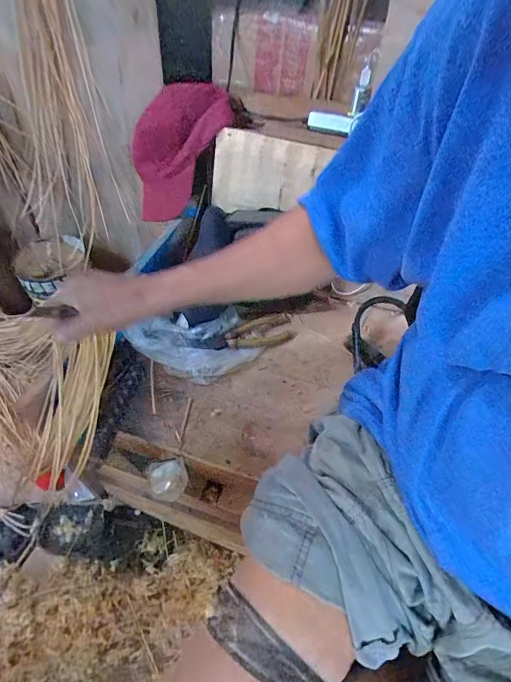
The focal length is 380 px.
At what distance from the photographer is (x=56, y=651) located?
0.59 metres

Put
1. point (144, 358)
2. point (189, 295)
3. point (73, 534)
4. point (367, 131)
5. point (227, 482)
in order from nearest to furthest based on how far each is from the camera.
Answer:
point (367, 131) < point (189, 295) < point (227, 482) < point (144, 358) < point (73, 534)

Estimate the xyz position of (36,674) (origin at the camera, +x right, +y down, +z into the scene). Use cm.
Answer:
(-32.5, 49.5, 57.2)

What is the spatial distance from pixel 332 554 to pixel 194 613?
1.292ft

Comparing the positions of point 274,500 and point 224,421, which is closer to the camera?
point 274,500

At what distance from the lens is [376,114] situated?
0.28 metres

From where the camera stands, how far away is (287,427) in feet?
1.76

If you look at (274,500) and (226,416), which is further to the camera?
(226,416)

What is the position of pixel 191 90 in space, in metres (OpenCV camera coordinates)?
(-0.120, -0.471, 0.724)

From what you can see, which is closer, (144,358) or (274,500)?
(274,500)

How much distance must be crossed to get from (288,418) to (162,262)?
34.9cm

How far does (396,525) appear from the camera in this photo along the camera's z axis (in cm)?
33.2

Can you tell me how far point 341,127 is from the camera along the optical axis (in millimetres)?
626

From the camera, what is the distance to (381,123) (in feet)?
0.93

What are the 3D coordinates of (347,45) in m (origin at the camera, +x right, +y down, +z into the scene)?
(0.157, -0.504, 0.656)

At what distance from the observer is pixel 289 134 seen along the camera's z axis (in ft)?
2.14

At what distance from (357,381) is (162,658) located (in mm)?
535

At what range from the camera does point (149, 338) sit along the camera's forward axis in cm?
58.2

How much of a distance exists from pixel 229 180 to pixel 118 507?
625 mm

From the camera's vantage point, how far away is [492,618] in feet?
0.93

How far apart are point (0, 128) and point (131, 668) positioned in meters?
1.01

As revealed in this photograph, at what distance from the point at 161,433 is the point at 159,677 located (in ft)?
1.25

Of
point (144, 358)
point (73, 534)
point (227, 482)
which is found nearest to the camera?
point (227, 482)
